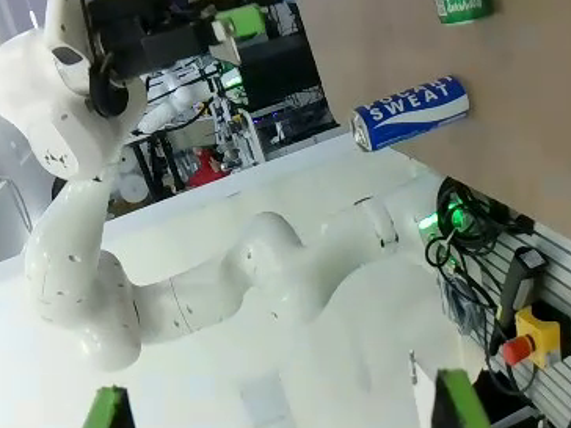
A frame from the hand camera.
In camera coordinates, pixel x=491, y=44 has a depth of 52.6 cm.
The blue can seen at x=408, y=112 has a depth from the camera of 61.2 cm.
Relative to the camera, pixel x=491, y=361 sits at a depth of 105.5 cm.
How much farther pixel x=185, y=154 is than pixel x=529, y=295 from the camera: 390.7 cm.
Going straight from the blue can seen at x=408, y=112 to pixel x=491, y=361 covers 66.0 cm.
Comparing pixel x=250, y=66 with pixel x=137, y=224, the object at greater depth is pixel x=250, y=66.
